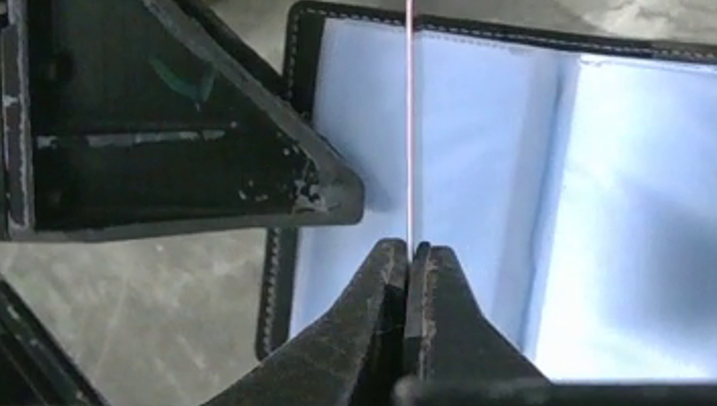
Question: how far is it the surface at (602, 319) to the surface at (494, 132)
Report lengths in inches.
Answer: 2.2 in.

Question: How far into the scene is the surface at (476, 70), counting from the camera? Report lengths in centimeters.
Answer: 23.4 cm.

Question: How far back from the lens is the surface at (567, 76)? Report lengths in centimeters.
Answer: 22.2 cm.

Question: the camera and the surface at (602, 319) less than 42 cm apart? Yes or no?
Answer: Yes.

